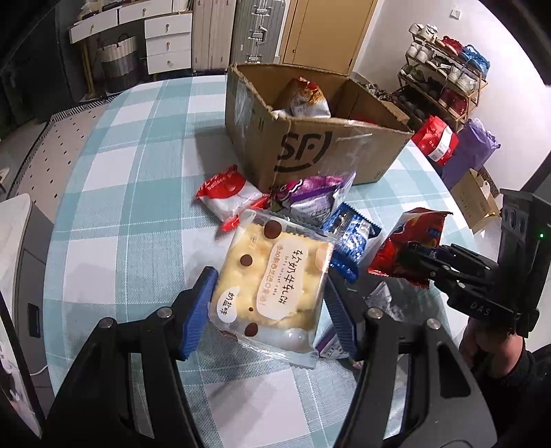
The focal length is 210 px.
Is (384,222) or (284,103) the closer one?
(384,222)

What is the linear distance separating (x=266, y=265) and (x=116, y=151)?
0.302 m

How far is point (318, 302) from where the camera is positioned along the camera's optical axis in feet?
0.330

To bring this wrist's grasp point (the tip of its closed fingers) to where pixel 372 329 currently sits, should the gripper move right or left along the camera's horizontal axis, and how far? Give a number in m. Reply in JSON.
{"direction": "right", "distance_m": 0.040}

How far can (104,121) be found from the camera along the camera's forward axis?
11.28 inches

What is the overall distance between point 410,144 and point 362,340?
541 mm

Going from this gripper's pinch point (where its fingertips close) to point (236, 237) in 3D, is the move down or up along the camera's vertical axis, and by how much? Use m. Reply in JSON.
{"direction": "up", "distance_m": 0.024}

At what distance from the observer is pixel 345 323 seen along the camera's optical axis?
78 millimetres

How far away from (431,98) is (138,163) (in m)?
1.977

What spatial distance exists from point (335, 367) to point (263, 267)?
141 mm

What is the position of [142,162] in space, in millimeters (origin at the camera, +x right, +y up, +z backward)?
(-179, 77, -248)

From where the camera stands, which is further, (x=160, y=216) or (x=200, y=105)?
(x=200, y=105)

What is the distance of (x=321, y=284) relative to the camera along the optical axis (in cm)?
10.5

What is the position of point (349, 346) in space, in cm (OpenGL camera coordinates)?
(3.1, -5.1, -6.8)

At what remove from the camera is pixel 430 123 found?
848 mm

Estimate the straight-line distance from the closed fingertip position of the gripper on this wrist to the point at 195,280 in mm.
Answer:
92

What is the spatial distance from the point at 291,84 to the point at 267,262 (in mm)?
288

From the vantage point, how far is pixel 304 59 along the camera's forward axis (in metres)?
2.153

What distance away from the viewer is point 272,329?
0.092 metres

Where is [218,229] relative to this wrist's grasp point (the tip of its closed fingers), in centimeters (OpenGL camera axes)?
(-5.5, 2.3, -8.9)

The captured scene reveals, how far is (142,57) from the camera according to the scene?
1165mm

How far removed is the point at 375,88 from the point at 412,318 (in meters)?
2.525

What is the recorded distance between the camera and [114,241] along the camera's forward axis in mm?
182

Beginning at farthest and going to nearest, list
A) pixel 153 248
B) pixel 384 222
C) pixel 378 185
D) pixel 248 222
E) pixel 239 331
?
pixel 378 185 → pixel 384 222 → pixel 153 248 → pixel 248 222 → pixel 239 331

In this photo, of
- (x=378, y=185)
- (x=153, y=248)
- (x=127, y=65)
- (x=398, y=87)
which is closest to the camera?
(x=153, y=248)

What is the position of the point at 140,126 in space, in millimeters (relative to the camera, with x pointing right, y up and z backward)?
(-224, 156, -292)

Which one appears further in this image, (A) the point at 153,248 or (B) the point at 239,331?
(A) the point at 153,248
